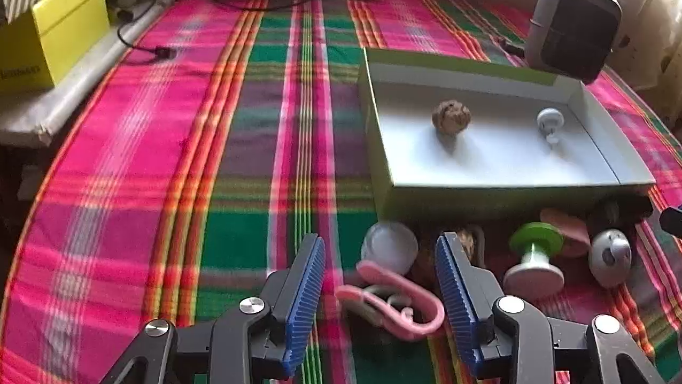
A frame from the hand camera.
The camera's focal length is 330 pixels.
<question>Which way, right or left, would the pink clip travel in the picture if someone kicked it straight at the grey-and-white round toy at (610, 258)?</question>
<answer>right</answer>
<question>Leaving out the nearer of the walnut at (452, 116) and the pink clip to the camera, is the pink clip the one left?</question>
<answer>no</answer>
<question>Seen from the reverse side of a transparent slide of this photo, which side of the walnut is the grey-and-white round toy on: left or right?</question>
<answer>left</answer>
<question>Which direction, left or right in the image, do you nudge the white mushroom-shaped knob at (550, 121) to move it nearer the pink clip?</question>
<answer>left</answer>
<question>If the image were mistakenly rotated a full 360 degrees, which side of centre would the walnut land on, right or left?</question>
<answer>right</answer>
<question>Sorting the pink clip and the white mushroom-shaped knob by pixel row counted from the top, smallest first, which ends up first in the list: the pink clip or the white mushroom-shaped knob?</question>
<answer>the white mushroom-shaped knob</answer>
